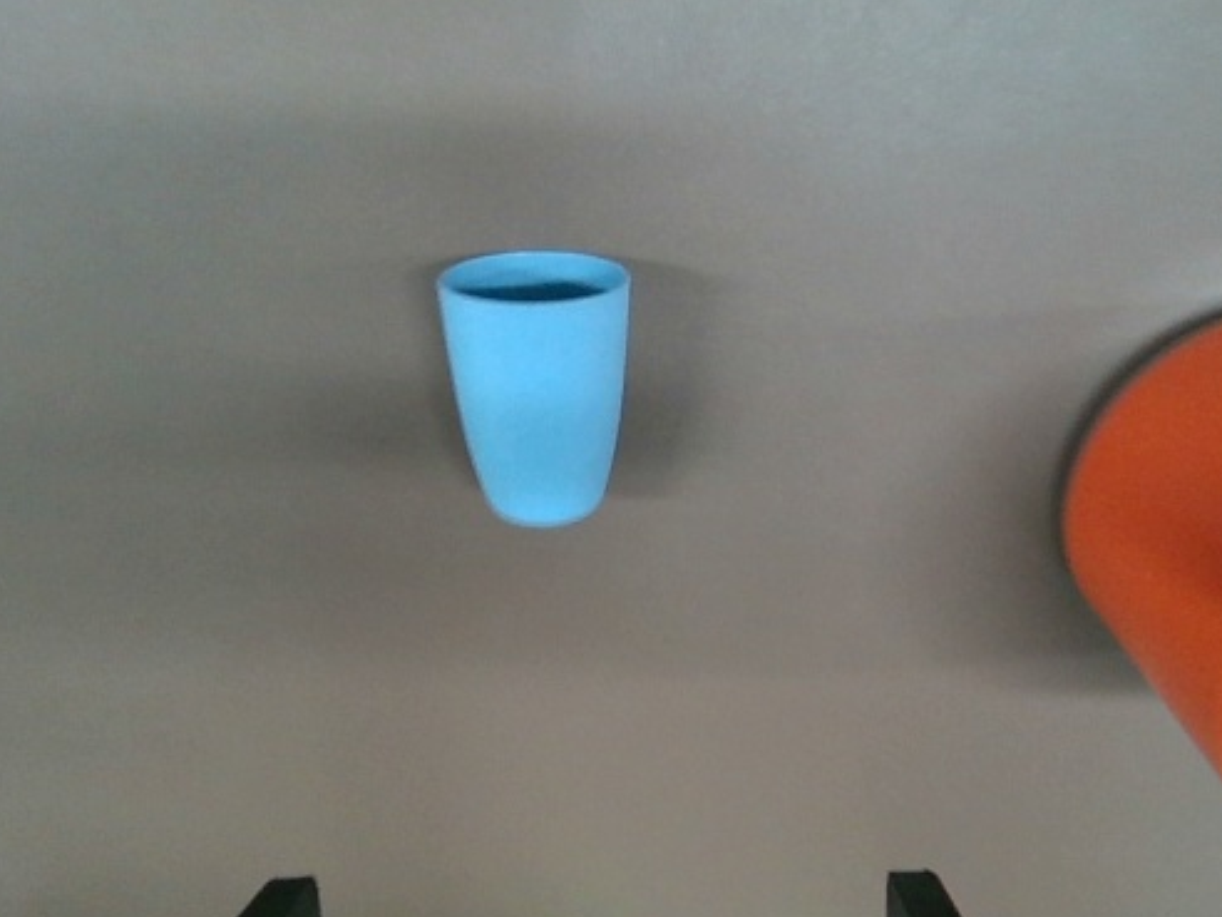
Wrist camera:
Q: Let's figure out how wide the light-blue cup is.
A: about 2.7 in
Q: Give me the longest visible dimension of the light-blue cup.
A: about 4.8 in
